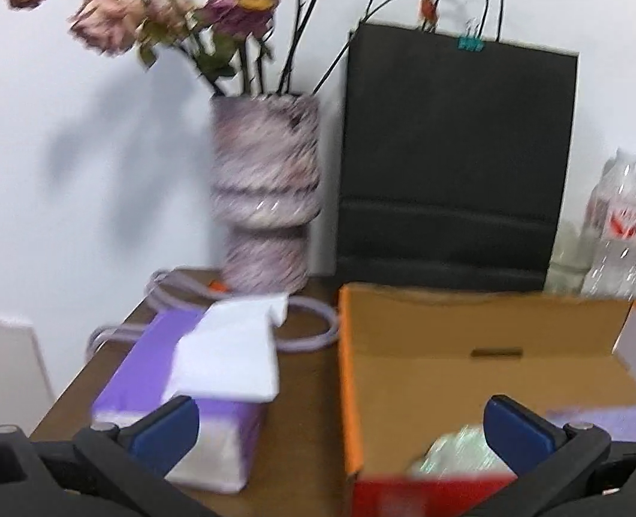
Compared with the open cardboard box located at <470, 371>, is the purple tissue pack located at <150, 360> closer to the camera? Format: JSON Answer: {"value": true}
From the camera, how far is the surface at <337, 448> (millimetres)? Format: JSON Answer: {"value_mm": 311}
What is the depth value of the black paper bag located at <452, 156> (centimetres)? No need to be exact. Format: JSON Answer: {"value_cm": 46}
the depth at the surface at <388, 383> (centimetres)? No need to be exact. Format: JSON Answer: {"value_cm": 39}
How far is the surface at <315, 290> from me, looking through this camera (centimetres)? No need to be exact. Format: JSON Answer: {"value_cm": 57}
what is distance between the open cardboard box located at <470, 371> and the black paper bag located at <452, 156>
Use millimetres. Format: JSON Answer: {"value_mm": 228}
